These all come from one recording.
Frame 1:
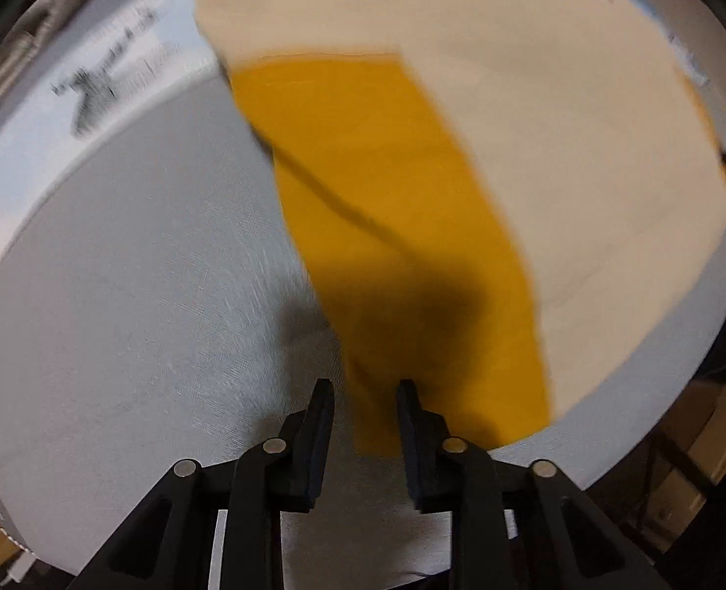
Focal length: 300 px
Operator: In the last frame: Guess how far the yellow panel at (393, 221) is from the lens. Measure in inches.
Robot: 4.9
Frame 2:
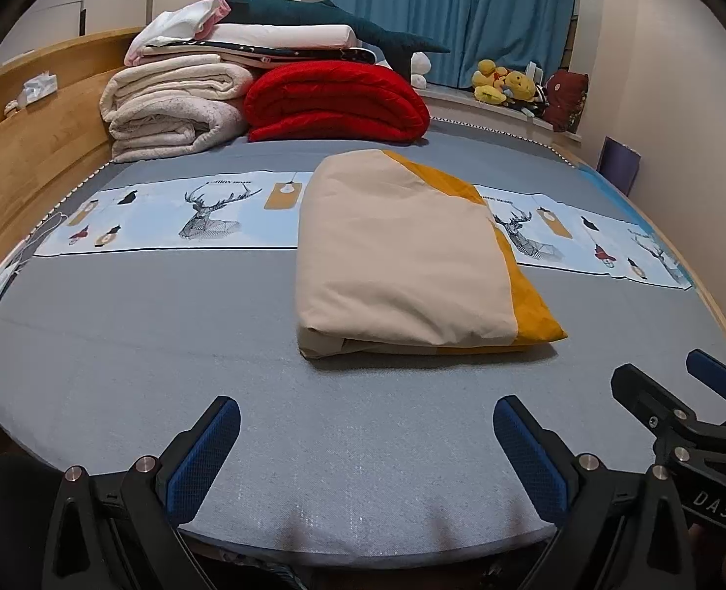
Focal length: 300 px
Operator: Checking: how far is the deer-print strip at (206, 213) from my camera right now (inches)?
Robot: 20.3
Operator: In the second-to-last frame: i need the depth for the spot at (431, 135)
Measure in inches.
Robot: 5.3
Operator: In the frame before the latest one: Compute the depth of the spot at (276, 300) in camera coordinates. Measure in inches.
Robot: 5.4
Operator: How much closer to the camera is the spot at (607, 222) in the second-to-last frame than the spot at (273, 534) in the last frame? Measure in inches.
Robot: 1.5
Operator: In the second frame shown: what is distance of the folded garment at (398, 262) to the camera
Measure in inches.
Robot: 12.5
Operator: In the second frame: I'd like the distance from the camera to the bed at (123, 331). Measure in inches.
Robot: 12.1
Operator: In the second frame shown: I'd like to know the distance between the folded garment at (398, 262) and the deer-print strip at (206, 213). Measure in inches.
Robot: 16.2
